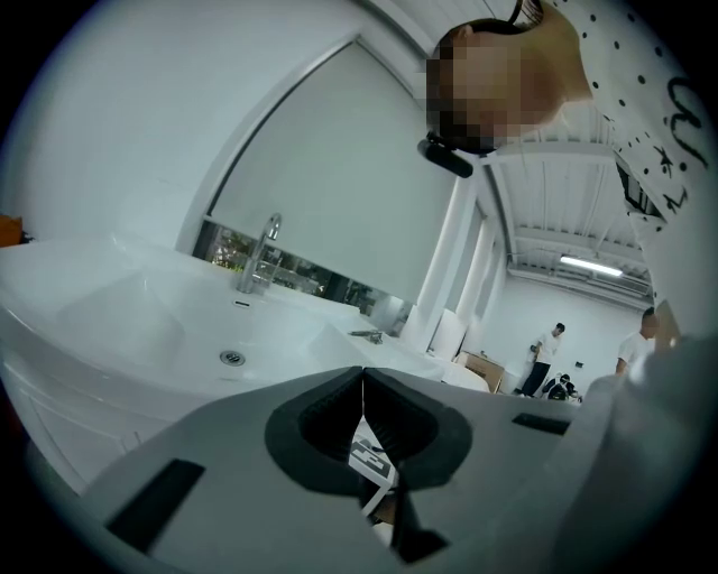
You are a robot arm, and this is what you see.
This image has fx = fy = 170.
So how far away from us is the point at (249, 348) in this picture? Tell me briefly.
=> It's 424 mm away.
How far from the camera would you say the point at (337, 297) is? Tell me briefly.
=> That's 1011 mm.
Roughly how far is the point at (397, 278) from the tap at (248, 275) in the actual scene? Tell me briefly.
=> Best guess: 995 mm.
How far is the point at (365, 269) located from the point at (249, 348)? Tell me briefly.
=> I get 767 mm.
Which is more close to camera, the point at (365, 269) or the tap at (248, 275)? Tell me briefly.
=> Should be the tap at (248, 275).
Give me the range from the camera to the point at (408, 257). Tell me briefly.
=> That's 1264 mm.
